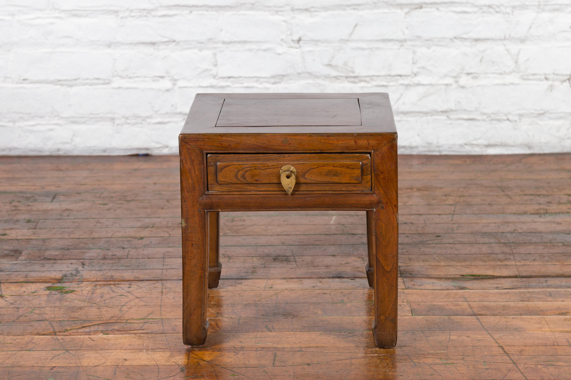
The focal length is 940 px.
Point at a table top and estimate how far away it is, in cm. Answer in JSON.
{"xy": [290, 113], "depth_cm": 161.9}
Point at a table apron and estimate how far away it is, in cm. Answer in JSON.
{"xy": [289, 201], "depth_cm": 152.9}
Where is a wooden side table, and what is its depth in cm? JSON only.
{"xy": [278, 161], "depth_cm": 151.3}
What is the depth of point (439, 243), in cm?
203.6
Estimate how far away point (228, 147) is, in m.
1.505
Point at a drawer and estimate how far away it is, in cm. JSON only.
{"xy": [304, 166], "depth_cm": 151.5}
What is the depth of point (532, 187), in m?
2.396
